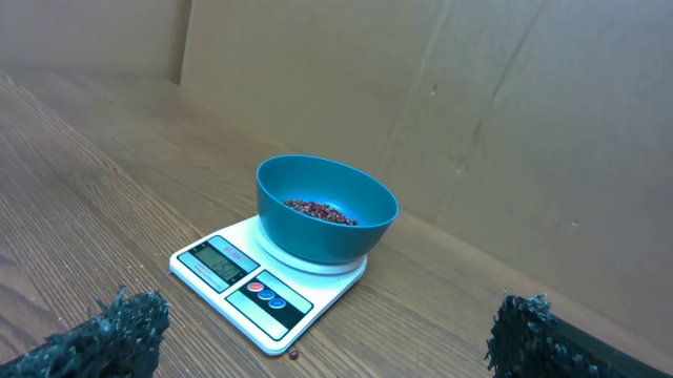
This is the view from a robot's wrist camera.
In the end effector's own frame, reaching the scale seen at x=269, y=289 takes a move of 6.5 centimetres to the left, 16.2 centimetres down and 19.4 centimetres forward.
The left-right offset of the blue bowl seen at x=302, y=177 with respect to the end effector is 4.5 centimetres to the left.
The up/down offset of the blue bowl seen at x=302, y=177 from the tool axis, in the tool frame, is 11.0 centimetres down.
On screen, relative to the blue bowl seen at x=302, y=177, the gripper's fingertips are lower.
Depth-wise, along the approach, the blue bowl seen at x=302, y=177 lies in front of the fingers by 35.5 centimetres.
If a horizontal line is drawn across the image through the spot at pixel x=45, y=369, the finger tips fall above it.
